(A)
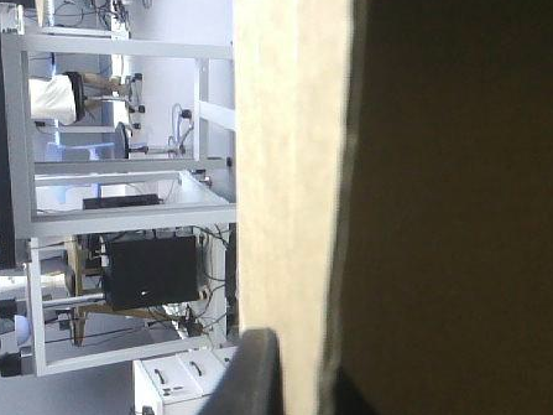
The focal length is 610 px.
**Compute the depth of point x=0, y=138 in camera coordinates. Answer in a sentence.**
Point x=0, y=138 is at a depth of 636 millimeters.

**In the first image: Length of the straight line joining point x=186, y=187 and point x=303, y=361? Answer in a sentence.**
Measured point to point, point x=186, y=187 and point x=303, y=361 are 678 millimeters apart.

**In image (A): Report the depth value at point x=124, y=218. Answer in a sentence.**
From the lens, point x=124, y=218 is about 665 millimeters away.

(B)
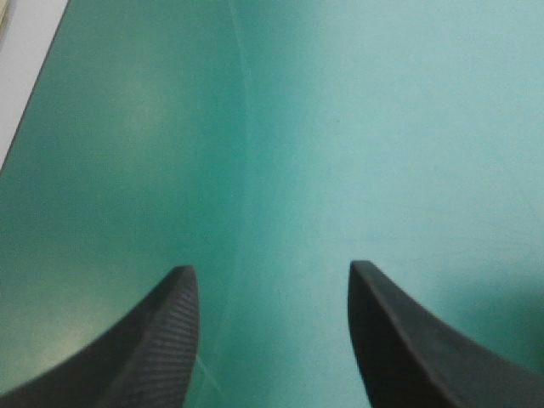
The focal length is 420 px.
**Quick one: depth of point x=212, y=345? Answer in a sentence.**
From the viewpoint of this photo, point x=212, y=345 is 291 millimeters away.

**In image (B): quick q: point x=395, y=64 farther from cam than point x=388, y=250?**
Yes

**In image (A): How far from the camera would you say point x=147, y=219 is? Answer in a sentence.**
The distance from the camera to point x=147, y=219 is 672 millimeters.

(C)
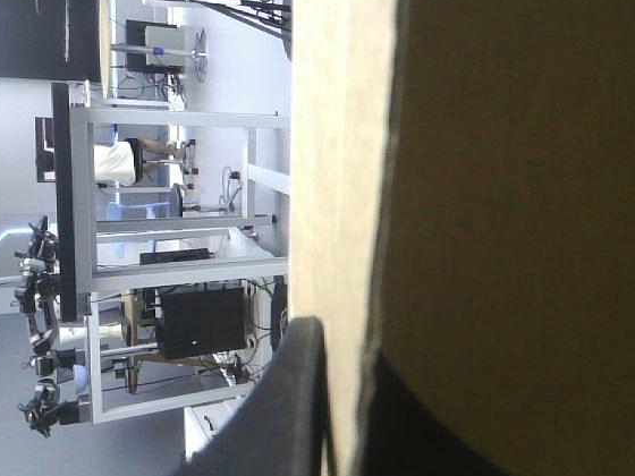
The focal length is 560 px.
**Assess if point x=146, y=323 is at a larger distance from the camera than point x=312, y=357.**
Yes

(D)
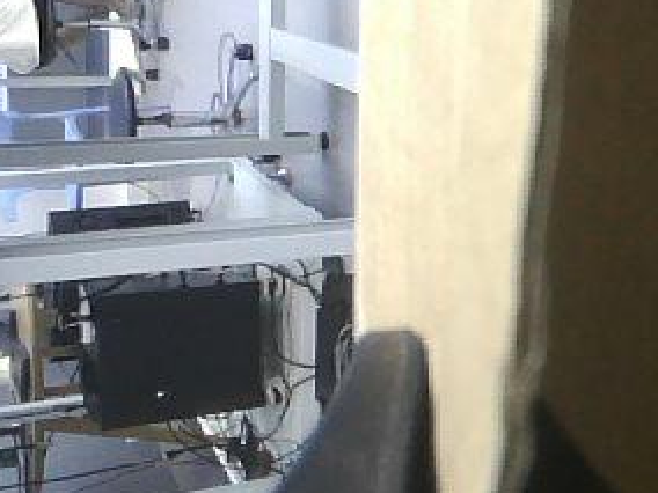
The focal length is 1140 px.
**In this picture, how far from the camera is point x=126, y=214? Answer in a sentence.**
From the viewpoint of this photo, point x=126, y=214 is 769 millimeters away.

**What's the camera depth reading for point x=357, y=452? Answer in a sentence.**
Point x=357, y=452 appears at a camera distance of 94 millimeters.

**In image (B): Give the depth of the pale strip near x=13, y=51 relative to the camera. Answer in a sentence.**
The distance from the camera to the pale strip near x=13, y=51 is 377 millimeters.

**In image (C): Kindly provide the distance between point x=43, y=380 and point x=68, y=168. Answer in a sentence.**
The segment joining point x=43, y=380 and point x=68, y=168 has a length of 245 millimeters.

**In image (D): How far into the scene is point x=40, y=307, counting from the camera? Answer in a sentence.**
The camera depth at point x=40, y=307 is 742 millimeters.

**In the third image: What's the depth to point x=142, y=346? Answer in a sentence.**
Point x=142, y=346 is at a depth of 719 millimeters.

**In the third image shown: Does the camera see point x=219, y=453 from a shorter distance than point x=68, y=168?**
Yes

